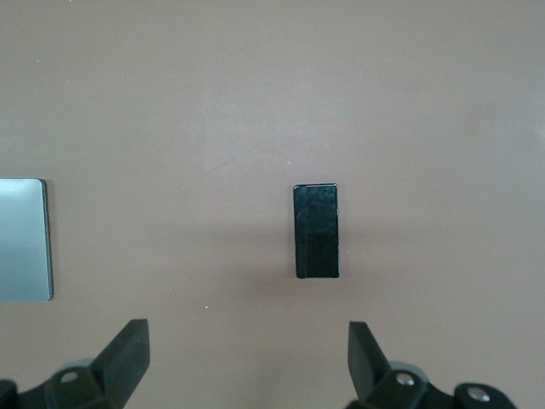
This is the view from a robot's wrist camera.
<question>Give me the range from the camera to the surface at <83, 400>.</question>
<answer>9.6 centimeters</answer>
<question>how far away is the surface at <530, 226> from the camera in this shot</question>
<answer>55.8 centimeters</answer>
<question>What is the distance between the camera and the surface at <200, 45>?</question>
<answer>54.5 centimeters</answer>
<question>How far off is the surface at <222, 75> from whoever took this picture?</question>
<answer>54.8 centimeters</answer>
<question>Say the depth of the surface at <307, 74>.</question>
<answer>54.5 centimeters</answer>
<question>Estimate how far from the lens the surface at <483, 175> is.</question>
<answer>55.3 centimeters</answer>
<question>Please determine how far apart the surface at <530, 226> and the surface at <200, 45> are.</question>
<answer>61.9 centimeters</answer>
